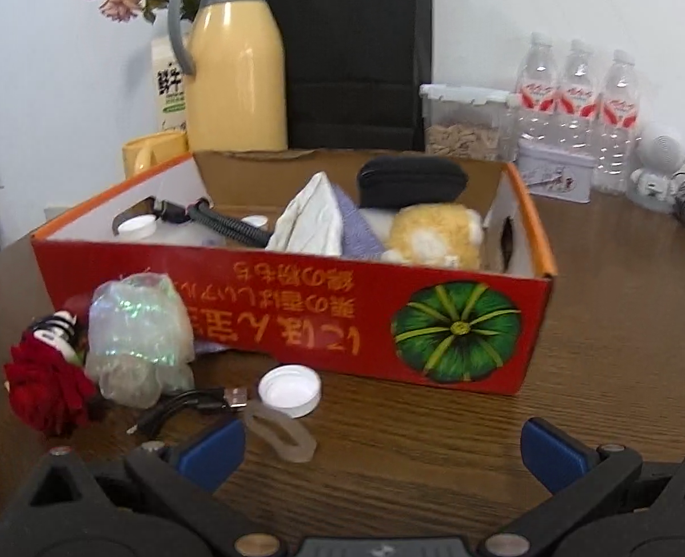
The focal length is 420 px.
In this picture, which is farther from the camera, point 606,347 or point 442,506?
point 606,347

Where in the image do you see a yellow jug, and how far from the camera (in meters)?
(235, 73), 0.475 meters

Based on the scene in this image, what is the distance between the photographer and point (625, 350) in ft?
0.744

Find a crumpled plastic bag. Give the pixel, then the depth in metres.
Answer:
(138, 342), 0.179 metres

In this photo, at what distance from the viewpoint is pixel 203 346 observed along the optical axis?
0.768 ft

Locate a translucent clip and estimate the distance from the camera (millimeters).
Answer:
(279, 434), 185 millimeters

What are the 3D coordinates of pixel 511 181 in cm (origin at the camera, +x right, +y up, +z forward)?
(13.2, 7.9, 31.3)

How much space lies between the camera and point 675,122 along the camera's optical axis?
0.476 m

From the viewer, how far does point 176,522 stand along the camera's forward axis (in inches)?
2.46

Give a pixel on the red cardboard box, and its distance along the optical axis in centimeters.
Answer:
[327, 319], 20.2 centimeters

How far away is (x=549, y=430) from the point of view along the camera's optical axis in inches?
4.16

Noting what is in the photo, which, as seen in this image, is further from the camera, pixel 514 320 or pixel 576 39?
pixel 576 39

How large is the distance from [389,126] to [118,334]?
18.96 inches

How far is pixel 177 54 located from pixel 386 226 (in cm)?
37.6

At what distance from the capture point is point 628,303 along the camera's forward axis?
0.275m

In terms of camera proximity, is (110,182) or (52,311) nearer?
(52,311)

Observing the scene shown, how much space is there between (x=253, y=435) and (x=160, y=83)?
0.607 m

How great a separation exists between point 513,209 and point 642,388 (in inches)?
5.82

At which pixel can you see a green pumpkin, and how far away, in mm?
(455, 331), 186 mm

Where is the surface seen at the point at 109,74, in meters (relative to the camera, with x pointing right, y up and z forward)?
(-0.574, 0.505, 0.838)

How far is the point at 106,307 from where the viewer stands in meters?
0.186

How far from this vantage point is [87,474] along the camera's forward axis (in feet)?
0.225

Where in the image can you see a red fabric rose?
[50,385]
